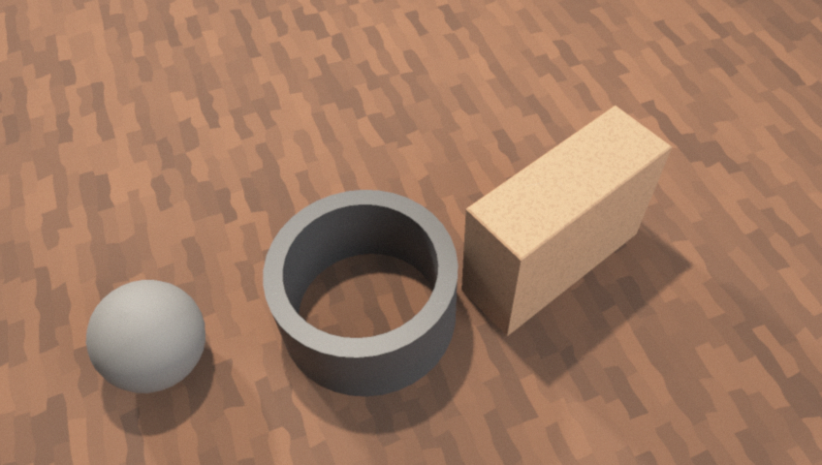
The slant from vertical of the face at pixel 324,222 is 0°.
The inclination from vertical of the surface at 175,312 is 43°.
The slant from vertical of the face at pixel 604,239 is 0°.
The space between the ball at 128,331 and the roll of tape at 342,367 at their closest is 3.4 cm.
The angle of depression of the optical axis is 56°.
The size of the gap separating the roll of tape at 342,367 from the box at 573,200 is 0.5 cm.
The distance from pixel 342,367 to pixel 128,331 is 9.9 cm.
